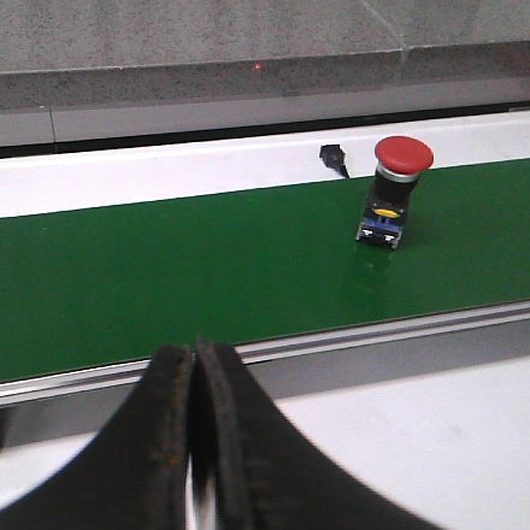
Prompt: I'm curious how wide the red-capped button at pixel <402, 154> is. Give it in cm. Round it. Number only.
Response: 4

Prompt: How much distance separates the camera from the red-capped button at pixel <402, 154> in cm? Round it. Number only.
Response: 39

